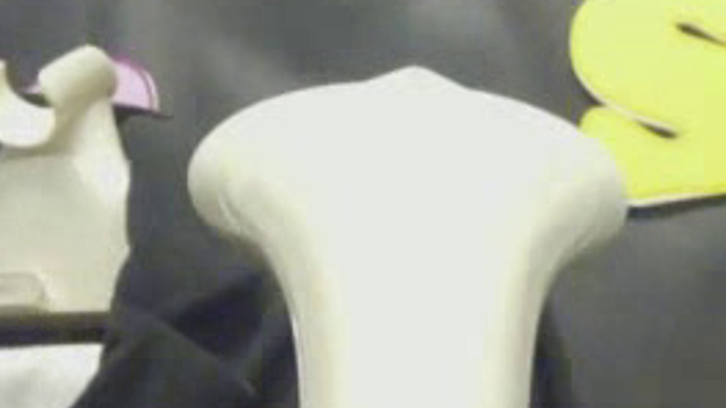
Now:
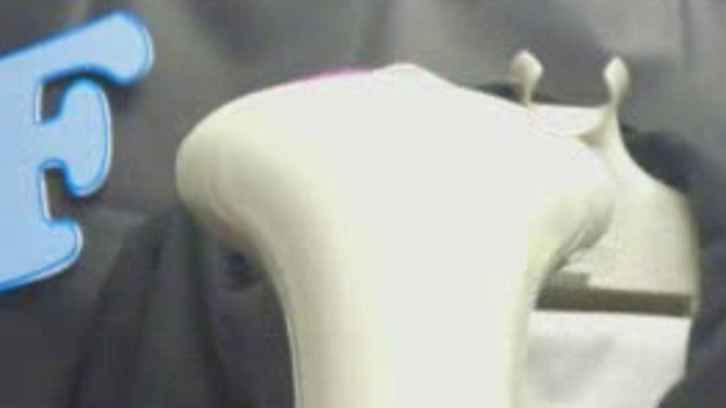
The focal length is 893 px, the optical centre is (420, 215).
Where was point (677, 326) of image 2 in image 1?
[73, 351]
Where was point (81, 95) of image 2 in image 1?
out of view
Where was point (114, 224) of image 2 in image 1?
out of view
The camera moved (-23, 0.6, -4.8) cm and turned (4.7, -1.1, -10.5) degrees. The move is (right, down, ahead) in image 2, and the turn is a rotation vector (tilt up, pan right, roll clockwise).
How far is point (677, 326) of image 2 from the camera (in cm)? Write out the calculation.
In image 1: (73, 351)
Lens distortion: too large to triangulate
Depth ≈ 34.1 cm
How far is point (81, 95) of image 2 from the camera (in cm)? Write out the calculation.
In image 1: out of view, so can't triangulate
Depth ≈ 88.7 cm
